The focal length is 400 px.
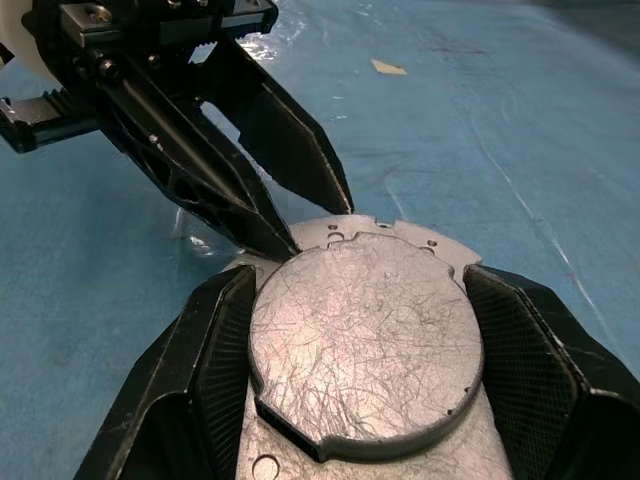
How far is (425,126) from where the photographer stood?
268mm

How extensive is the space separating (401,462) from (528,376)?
0.087ft

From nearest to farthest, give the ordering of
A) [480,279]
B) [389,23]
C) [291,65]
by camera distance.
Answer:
[480,279]
[291,65]
[389,23]

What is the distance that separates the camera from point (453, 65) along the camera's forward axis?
352 millimetres

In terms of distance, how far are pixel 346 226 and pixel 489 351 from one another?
5.1cm

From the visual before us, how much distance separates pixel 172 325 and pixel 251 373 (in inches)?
0.72

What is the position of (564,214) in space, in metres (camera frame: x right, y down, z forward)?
(0.134, -0.016, 0.215)

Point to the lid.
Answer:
(365, 340)

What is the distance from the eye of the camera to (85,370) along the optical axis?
0.129 meters

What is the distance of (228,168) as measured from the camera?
10.1 centimetres

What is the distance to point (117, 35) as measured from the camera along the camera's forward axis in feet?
0.330

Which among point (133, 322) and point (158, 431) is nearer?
point (158, 431)

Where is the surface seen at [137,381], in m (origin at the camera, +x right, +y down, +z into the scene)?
(-0.028, 0.021, 0.062)

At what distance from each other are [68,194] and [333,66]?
0.224 meters

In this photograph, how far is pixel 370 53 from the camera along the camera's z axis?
35.1 centimetres

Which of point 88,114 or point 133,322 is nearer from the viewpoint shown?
point 88,114

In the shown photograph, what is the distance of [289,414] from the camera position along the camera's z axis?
6.9 cm

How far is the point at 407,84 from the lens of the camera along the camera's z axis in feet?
1.025
